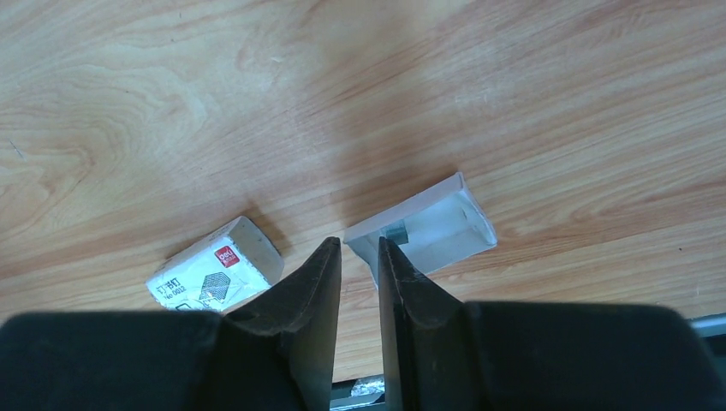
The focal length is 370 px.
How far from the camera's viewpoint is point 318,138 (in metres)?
0.14

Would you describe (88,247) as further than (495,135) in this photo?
Yes

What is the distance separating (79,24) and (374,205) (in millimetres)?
126

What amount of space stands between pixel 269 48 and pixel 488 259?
0.410 ft

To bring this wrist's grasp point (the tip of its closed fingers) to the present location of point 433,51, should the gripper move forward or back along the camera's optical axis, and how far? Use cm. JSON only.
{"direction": "back", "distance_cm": 2.5}

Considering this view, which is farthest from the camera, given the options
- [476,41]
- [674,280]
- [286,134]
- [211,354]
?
[674,280]

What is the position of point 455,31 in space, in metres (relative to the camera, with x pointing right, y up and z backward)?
(0.032, 0.057, -0.121)

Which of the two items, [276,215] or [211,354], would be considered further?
[276,215]

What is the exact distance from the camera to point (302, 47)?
12.7 centimetres

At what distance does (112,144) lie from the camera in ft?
0.49

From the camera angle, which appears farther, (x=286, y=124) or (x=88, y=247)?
(x=88, y=247)

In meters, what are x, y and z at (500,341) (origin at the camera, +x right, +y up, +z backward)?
(0.012, -0.012, -0.032)

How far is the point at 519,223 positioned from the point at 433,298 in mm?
86

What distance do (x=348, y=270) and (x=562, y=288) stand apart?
100 mm

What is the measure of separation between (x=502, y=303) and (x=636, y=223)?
0.503 ft

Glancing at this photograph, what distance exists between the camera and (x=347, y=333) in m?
0.19

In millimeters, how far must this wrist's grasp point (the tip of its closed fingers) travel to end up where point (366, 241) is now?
11

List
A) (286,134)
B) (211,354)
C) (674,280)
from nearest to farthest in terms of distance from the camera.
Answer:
(211,354) < (286,134) < (674,280)

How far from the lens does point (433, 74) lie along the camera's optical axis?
12.8cm

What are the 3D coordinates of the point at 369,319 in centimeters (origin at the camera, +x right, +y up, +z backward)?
(0.5, -5.9, -18.8)

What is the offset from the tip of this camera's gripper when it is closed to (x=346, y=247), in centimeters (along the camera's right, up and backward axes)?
(0.0, -0.2, -1.8)

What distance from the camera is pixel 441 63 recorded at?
126 millimetres

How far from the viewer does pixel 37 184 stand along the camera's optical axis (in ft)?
0.53

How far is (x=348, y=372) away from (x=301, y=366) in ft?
0.53

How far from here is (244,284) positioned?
0.509ft

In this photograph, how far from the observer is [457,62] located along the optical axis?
4.95 inches

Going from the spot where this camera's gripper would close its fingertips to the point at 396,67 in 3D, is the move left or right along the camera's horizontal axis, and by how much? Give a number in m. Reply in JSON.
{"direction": "right", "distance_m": 0.019}
